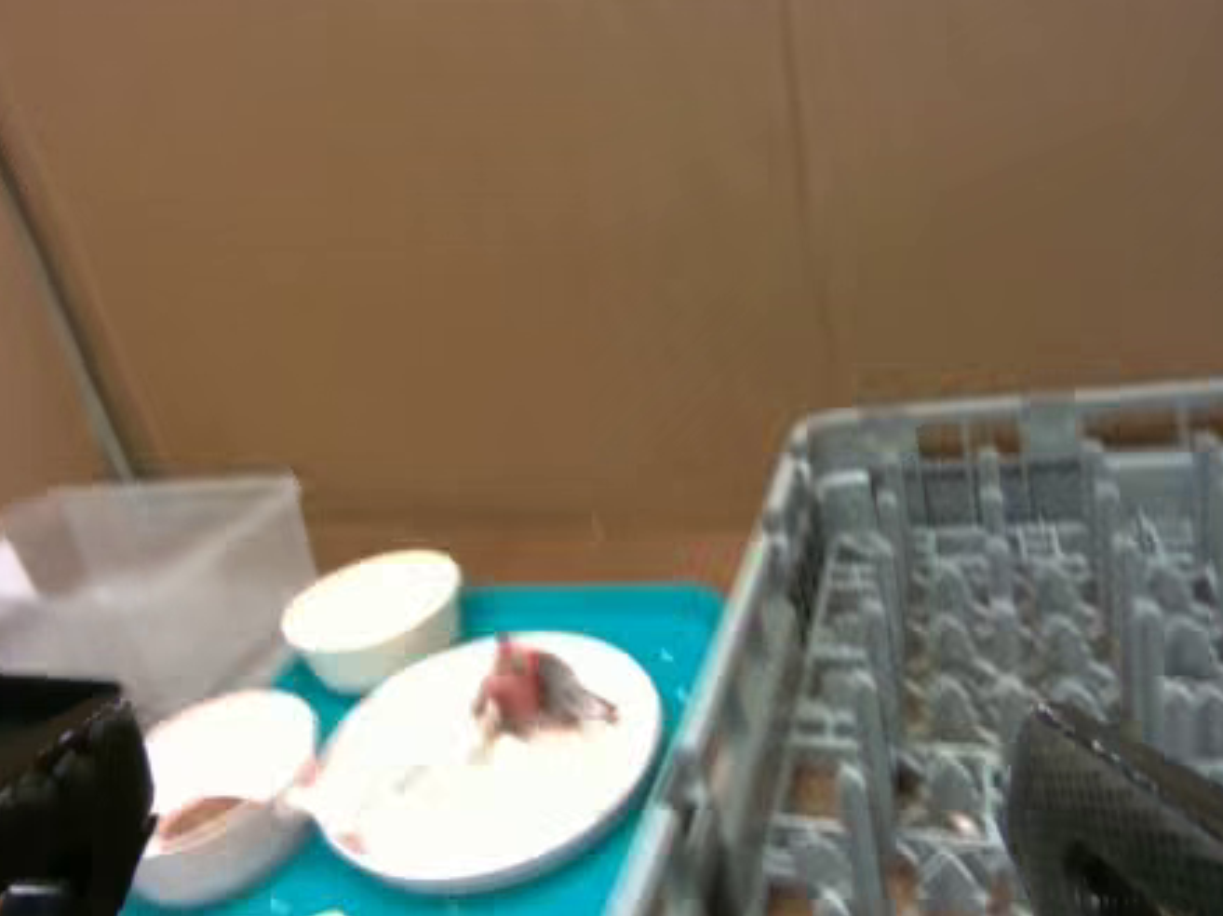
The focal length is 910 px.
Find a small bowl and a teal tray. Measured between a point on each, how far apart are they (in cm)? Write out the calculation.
Small bowl: pixel (339, 632), depth ≈ 62.3 cm
Teal tray: pixel (654, 618), depth ≈ 59.8 cm
Gap in the image plane ≈ 21.5 cm
Depth gap = 62.3 − 59.8 = 2.5 cm
Total distance = √(gap in the image plane² + depth gap²) = √(21.5² + 2.5²) = 21.6 cm
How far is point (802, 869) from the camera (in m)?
0.365
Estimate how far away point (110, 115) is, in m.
0.853
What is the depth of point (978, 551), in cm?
56.0
